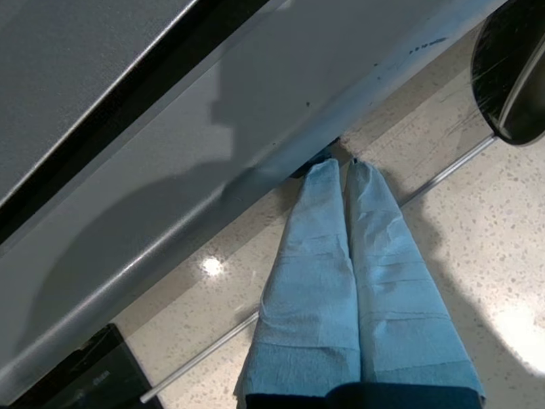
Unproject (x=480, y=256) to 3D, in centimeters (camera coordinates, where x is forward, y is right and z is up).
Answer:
(33.2, 16.3, -4.1)

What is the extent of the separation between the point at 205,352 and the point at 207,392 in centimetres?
3.7

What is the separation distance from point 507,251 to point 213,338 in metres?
0.26

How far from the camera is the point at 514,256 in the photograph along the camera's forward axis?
323 millimetres

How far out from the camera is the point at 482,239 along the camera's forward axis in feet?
1.09

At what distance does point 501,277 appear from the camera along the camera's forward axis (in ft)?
1.07

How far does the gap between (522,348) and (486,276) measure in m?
0.06

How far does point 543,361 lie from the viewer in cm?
31.0

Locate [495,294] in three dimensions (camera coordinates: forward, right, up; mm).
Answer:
(325, 172, -69)

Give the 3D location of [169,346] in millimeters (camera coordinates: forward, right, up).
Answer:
(421, -98, -136)

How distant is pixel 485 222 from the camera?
0.33 metres

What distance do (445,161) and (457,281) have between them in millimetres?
96

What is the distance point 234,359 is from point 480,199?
25.3 centimetres

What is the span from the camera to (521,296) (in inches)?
12.56

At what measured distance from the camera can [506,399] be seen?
0.32m

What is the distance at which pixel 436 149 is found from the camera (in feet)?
1.13

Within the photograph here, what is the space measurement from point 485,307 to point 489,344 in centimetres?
2.8

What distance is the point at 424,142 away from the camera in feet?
1.14
